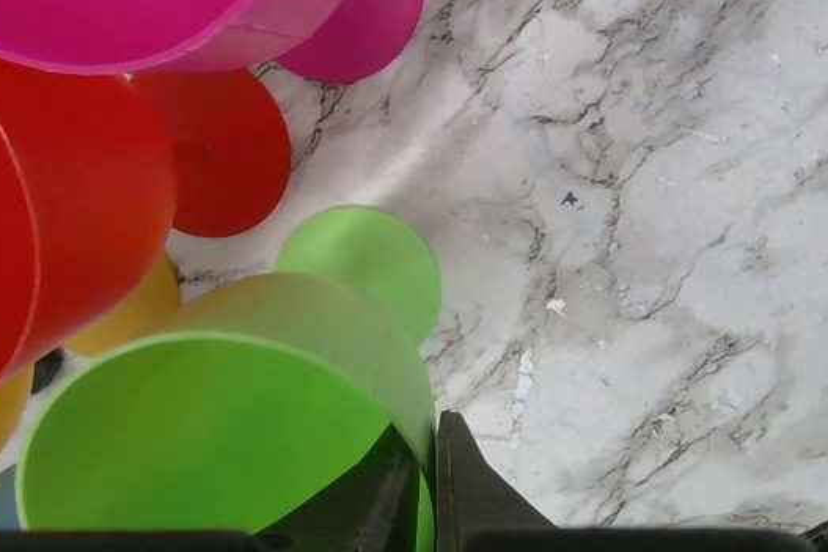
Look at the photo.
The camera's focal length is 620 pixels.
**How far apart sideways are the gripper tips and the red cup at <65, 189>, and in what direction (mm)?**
Left 65 millimeters

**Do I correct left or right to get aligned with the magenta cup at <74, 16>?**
Left

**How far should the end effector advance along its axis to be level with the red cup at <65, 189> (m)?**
0.012 meters

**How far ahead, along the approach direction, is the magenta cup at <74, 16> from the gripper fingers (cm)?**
4.2 centimeters

